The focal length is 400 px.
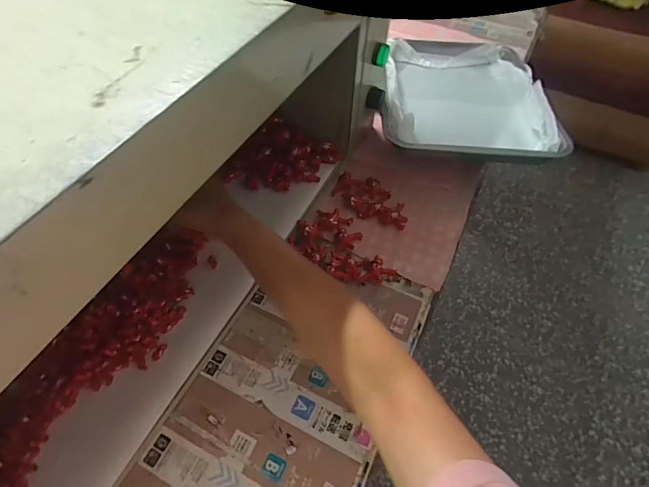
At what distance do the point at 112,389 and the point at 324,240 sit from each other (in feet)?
0.96

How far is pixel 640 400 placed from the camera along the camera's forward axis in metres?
1.15

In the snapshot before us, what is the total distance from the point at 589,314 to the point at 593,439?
38.7 cm

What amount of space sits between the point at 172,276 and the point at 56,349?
0.444 ft

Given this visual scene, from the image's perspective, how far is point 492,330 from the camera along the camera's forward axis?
48.81 inches

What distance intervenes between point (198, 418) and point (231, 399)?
36 mm

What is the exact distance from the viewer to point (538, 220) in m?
1.53

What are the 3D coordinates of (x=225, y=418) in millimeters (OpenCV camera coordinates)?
(-100, 174, 394)

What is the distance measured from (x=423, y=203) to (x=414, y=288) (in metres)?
0.13

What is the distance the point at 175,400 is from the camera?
15.65 inches

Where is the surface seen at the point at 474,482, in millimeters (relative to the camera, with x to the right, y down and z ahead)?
(85, 137, 234)

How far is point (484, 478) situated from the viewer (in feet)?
0.77

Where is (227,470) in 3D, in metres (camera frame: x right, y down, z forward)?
(-0.090, 0.211, 0.366)

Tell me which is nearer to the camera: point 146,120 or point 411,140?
point 146,120

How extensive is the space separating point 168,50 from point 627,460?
4.345 feet

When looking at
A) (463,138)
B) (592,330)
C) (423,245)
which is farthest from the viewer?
(592,330)

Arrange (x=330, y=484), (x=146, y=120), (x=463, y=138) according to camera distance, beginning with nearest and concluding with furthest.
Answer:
(x=146, y=120) < (x=330, y=484) < (x=463, y=138)

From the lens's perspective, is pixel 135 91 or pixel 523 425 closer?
pixel 135 91

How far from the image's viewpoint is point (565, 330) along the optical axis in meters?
1.24

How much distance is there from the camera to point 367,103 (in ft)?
1.93

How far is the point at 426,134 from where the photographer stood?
24.49 inches

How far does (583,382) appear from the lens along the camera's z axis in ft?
3.77

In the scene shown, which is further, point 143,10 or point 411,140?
point 411,140
